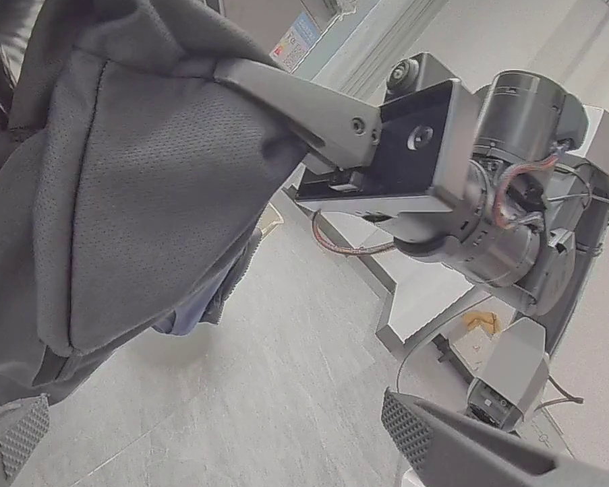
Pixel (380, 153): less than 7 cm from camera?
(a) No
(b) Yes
(a)
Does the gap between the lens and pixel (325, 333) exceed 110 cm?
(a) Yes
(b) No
(a)
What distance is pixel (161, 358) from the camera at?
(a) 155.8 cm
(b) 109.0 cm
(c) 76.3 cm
(c)
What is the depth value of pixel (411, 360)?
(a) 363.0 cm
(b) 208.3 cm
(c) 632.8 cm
(b)
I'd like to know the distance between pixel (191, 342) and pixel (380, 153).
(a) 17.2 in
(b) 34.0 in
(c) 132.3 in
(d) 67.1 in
(b)
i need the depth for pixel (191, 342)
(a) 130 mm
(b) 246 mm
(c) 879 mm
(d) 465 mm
(c)
